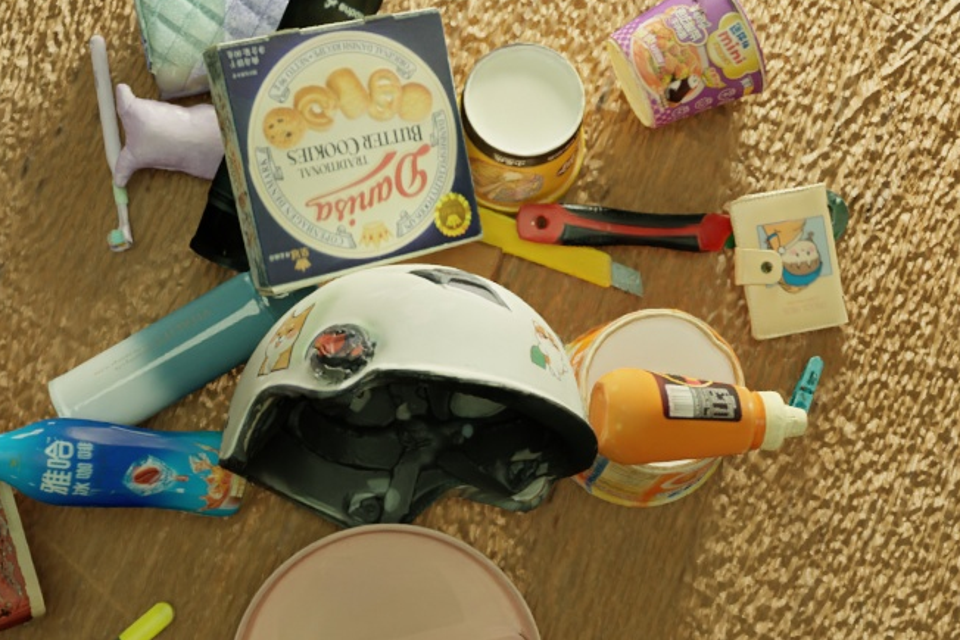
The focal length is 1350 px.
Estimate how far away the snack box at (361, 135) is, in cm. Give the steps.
Opposite edges: (321, 25), (368, 266)
True size across the view ≈ 18.2 cm
Apparent size = √((368 − 321)² + (266 − 25)²) = 246 px
Distance = focal length × true size / apparent size = 1350 × 18.2 / 246 = 99.9 cm
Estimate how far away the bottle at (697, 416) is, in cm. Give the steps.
Opposite edges: (588, 416), (807, 416)
True size across the view ≈ 15.1 cm
Apparent size = 807 − 588 = 219 px
Distance = focal length × true size / apparent size = 1350 × 15.1 / 219 = 93.1 cm
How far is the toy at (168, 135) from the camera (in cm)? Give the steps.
Opposite edges: (119, 153), (224, 153)
True size across the view ≈ 8.5 cm
Apparent size = 224 − 119 = 105 px
Distance = focal length × true size / apparent size = 1350 × 8.5 / 105 = 109.3 cm
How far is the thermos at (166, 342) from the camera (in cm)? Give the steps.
Opposite edges: (77, 418), (308, 288)
True size across the view ≈ 20.4 cm
Apparent size = √((308 − 77)² + (418 − 288)²) = 265 px
Distance = focal length × true size / apparent size = 1350 × 20.4 / 265 = 103.9 cm
